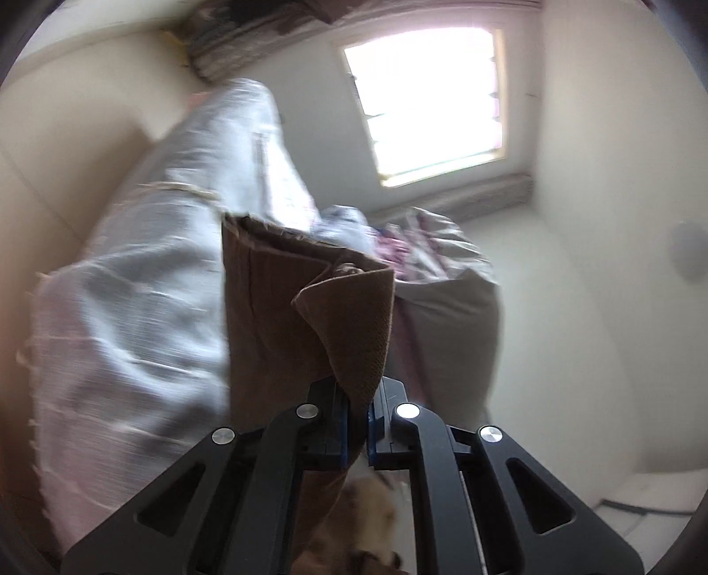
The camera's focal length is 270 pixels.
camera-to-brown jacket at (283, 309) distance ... 12 centimeters
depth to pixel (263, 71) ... 134 centimeters
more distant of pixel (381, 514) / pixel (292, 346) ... pixel (381, 514)
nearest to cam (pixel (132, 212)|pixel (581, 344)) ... pixel (132, 212)
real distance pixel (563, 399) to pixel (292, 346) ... 254 centimeters
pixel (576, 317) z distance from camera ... 191 centimeters
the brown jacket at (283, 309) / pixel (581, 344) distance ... 273 centimeters
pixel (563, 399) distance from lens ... 166 centimeters
